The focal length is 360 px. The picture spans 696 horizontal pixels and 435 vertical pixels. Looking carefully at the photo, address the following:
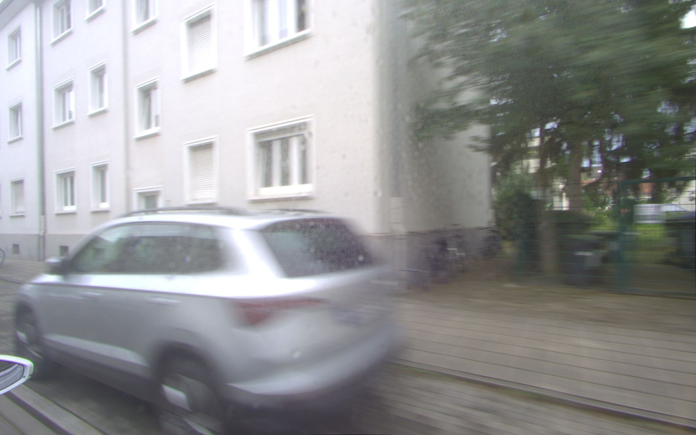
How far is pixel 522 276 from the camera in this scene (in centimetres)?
765

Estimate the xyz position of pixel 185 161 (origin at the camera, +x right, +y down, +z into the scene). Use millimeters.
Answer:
(-4271, -1582, 9319)

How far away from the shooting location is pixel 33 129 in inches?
566

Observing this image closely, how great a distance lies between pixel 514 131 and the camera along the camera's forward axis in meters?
5.58

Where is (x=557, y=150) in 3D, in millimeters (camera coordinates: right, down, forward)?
(12923, -4380, 21963)

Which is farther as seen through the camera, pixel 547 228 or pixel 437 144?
pixel 437 144

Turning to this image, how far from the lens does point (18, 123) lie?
15919 mm

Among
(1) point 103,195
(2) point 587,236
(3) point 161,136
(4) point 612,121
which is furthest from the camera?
(1) point 103,195

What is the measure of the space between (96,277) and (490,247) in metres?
11.2

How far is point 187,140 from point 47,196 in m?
9.00

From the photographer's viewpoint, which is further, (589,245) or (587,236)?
(587,236)

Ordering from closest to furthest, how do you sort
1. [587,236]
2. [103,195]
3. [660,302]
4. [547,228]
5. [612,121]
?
[660,302]
[612,121]
[547,228]
[587,236]
[103,195]

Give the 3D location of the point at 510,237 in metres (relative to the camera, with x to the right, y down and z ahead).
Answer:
(8.94, 0.69, 19.66)

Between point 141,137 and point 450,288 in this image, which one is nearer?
point 450,288

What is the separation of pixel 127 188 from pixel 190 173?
3.15 meters

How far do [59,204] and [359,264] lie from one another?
15884 mm

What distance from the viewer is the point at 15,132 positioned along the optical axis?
624 inches

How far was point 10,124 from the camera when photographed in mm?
15877

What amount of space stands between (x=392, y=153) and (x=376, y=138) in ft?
2.08

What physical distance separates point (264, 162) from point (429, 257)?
4249 millimetres

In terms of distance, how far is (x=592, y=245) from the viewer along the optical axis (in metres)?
6.34

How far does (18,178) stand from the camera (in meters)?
15.4

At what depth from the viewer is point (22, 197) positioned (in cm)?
1563
